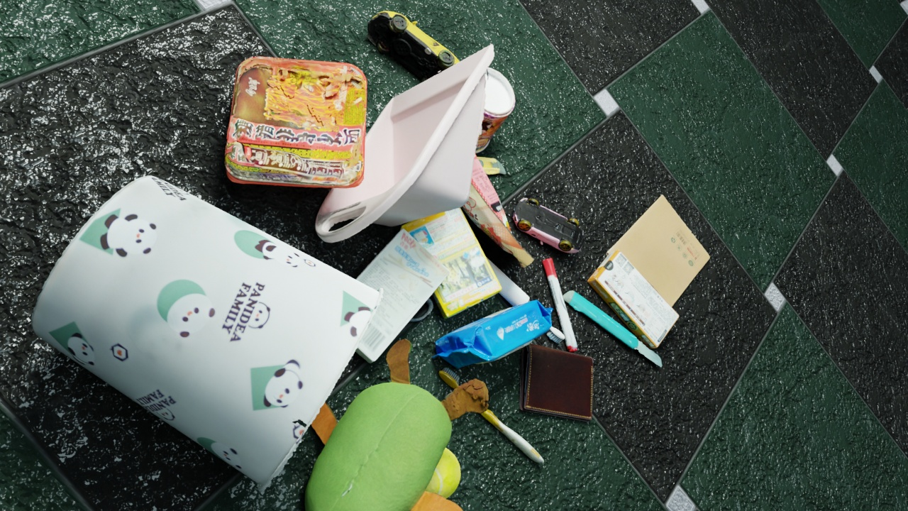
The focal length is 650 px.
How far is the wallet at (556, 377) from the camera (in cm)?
93.3
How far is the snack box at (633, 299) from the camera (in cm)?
105.0
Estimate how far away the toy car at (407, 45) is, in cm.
98.2
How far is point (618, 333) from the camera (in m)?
1.014
